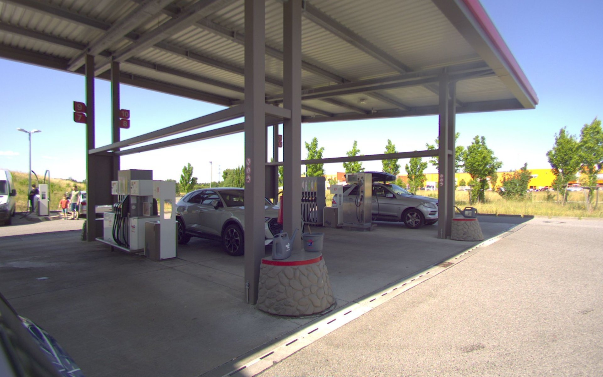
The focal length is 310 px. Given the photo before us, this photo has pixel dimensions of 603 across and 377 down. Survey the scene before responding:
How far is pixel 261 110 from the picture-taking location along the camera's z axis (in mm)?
3941

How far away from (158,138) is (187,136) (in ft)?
1.98

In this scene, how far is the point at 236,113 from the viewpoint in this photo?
170 inches

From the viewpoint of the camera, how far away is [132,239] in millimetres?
7239

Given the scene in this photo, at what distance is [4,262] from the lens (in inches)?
272

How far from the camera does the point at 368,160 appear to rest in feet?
37.7

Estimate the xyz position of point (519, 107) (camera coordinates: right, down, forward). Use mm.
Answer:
(8810, -3079, 12387)

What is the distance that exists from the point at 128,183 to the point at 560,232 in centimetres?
1284

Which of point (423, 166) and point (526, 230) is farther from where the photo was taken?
point (423, 166)

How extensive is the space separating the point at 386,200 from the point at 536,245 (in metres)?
5.06

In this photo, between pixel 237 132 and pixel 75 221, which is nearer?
pixel 237 132

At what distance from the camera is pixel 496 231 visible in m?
10.6

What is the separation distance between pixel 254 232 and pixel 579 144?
69.3 feet

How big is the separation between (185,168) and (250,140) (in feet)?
125

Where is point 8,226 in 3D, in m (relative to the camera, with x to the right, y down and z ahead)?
(-13.37, 1.77, 14.55)

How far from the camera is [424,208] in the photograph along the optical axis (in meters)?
11.2

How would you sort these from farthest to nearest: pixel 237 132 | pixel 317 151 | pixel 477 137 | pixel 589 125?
pixel 317 151 → pixel 477 137 → pixel 589 125 → pixel 237 132

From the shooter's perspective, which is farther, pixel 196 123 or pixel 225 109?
pixel 196 123

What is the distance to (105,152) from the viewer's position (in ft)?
28.6

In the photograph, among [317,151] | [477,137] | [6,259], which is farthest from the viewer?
[317,151]

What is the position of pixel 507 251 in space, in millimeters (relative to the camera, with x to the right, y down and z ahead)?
(4798, 1418, 7119)

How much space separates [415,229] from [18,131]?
24.0 meters

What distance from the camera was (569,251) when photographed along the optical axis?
701 cm
